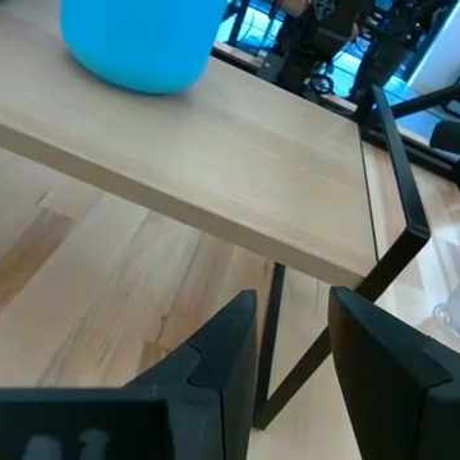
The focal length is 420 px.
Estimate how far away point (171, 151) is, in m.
0.204
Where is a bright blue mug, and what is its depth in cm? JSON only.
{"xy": [139, 40], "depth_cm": 21.2}
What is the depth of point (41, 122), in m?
0.181
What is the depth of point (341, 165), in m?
0.269
